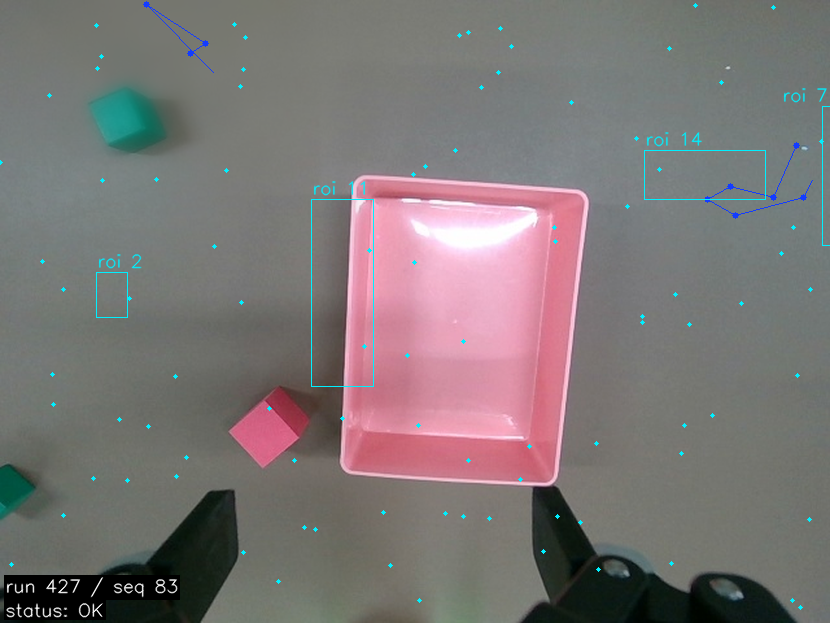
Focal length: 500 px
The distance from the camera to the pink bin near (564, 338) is 54.7 cm.
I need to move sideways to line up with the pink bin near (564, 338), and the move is 17.4 cm to the right.
